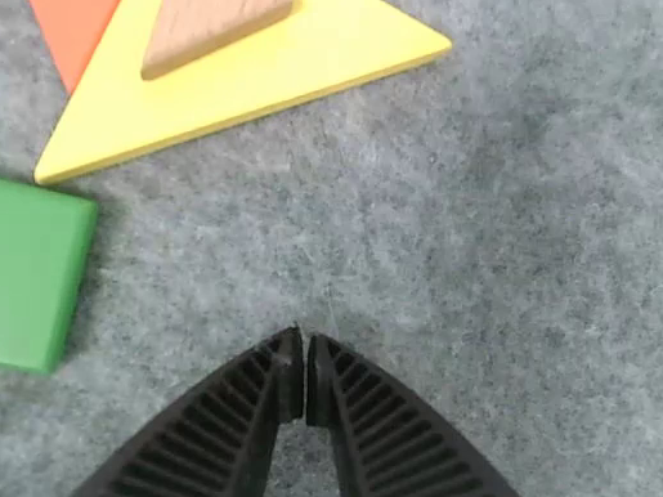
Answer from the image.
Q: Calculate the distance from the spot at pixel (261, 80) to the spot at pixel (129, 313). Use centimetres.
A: 5.8 centimetres
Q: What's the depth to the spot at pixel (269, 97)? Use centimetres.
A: Maybe 12.7 centimetres.
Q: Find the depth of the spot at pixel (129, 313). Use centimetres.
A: It's 12.7 centimetres away.
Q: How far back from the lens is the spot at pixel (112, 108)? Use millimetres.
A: It's roughly 120 millimetres from the lens.
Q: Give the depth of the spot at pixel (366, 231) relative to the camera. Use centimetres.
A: 13.9 centimetres.
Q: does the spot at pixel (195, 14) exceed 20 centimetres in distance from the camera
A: no
